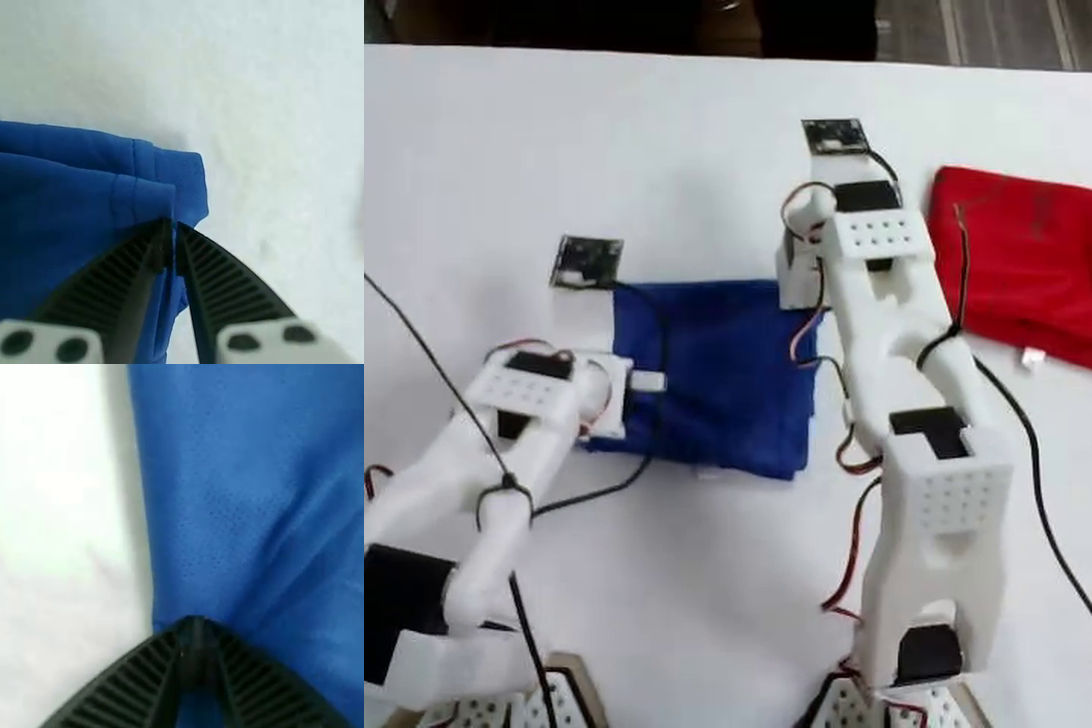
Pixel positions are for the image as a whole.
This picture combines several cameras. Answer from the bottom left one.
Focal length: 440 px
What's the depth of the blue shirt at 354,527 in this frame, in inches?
It's 4.8 in away.
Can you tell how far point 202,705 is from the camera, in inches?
That's 4.8 in.
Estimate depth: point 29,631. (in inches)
Estimated at 5.2 in.
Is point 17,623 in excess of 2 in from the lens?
yes
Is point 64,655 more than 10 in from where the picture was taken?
no
